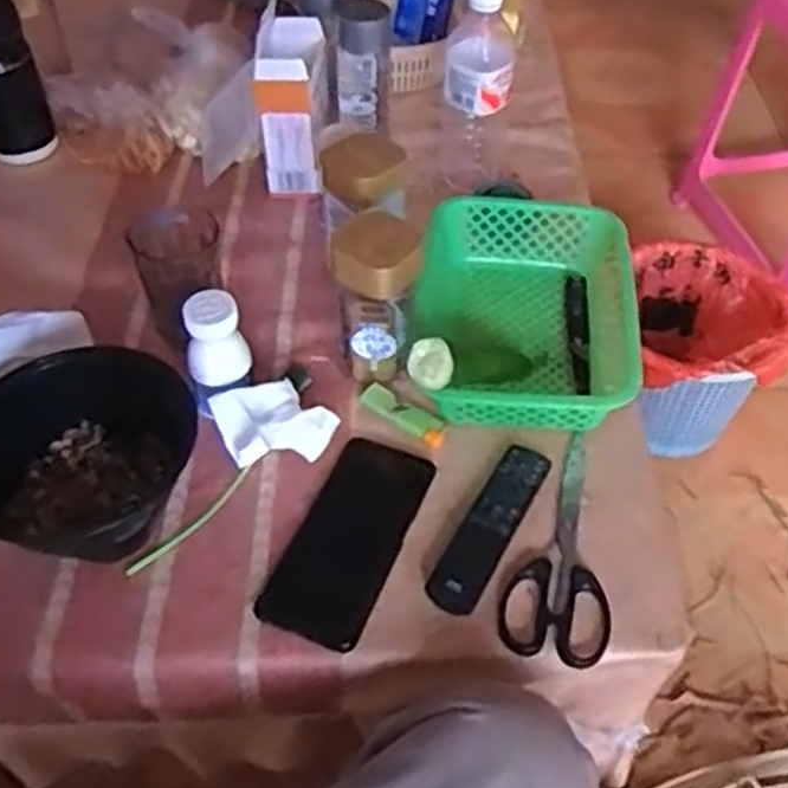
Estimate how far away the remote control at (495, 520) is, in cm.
67.3
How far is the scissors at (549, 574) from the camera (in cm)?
67.9
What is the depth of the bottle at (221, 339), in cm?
69.9
